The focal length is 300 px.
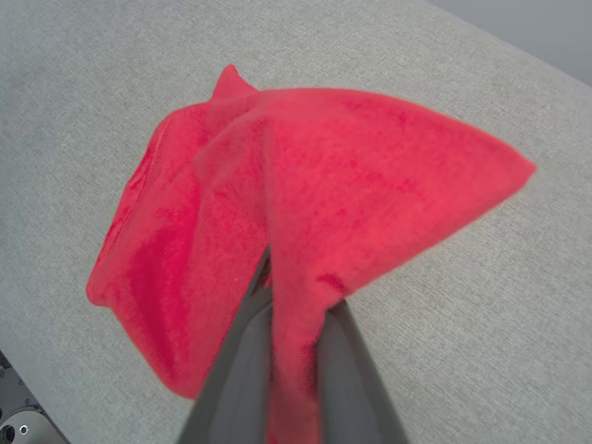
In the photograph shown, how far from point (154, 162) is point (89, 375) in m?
0.161

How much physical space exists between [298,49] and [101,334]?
0.282 metres

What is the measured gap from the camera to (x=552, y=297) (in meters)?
0.203

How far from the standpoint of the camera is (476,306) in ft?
0.659

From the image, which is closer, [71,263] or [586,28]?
[71,263]

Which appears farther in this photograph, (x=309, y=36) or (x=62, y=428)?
(x=309, y=36)

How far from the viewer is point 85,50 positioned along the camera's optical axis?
0.281 m

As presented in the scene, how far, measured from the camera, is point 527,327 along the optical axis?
0.647ft

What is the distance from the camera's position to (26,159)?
0.253 meters

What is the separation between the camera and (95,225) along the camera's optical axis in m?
0.230

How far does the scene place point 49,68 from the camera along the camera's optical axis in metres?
0.278

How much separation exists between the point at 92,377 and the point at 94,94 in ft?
0.784

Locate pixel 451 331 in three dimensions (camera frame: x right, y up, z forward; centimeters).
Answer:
(9.9, -7.0, 19.7)

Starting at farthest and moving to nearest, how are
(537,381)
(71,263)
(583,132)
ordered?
(583,132) > (71,263) > (537,381)

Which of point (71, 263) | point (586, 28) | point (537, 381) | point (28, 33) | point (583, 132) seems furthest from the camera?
point (586, 28)

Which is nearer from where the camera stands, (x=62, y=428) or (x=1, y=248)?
(x=62, y=428)

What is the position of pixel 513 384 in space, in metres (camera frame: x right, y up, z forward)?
(0.134, -0.100, 0.188)

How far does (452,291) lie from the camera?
204 millimetres

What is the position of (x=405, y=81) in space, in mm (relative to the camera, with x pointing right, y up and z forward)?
(92, 118, 258)

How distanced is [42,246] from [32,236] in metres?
0.014

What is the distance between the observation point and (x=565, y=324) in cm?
19.7

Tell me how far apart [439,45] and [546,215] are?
17.4cm
